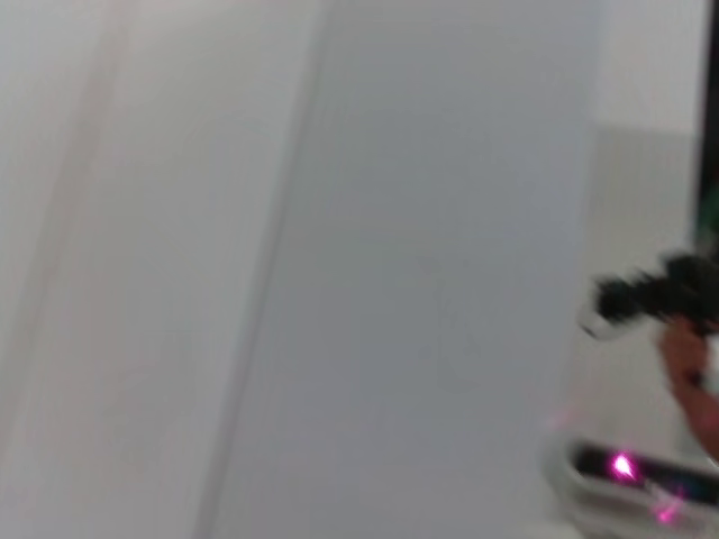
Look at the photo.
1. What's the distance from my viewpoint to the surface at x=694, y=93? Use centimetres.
Roughly 168.8 centimetres from the viewpoint.
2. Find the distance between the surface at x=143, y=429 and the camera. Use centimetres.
About 68.1 centimetres.
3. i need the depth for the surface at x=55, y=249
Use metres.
The surface at x=55, y=249 sits about 0.523 metres away.
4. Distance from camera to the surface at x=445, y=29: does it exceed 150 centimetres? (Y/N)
N
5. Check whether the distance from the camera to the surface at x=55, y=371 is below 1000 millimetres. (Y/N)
Y
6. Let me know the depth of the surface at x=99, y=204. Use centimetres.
It's about 56.1 centimetres away.
